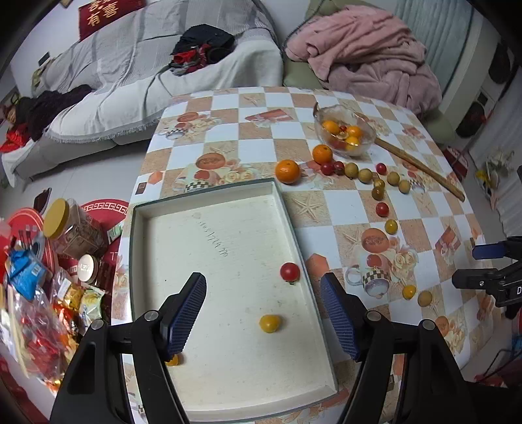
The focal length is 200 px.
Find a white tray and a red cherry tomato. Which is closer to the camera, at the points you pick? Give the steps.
White tray: pixel (228, 235), depth ≈ 26.5 cm
Red cherry tomato: pixel (288, 271), depth ≈ 22.7 cm
Compare the depths: 22.7 < 26.5
Closer to the camera: red cherry tomato
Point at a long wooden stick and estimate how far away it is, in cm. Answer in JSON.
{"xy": [421, 167], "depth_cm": 34.7}
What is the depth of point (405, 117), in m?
0.46
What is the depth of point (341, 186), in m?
0.32
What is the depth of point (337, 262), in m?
0.26
